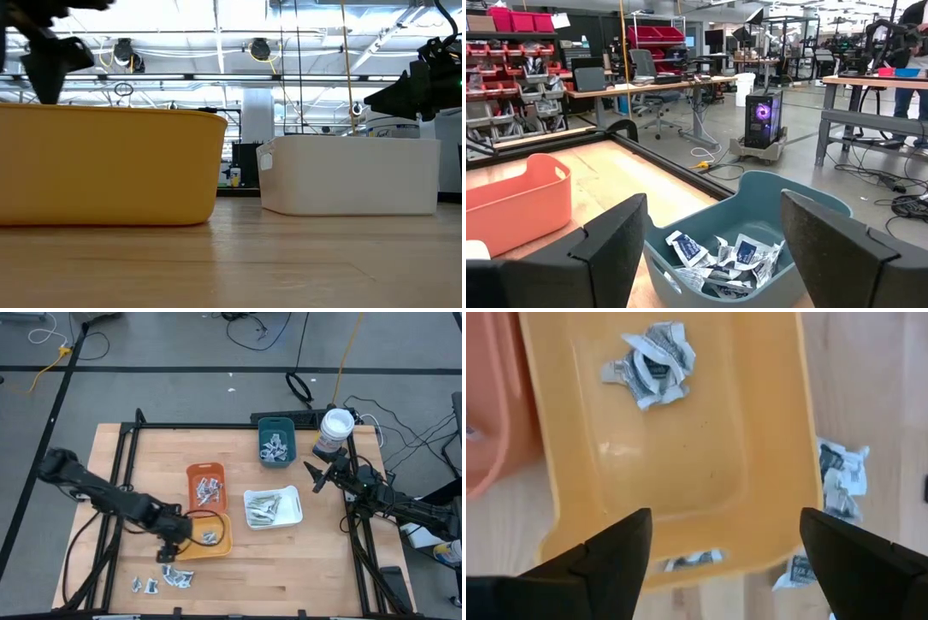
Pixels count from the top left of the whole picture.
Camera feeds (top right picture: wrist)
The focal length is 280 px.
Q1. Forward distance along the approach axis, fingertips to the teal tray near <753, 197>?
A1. About 24.0 centimetres along the axis.

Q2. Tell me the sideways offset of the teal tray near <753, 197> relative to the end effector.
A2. 8.3 centimetres right to line up with the teal tray near <753, 197>.

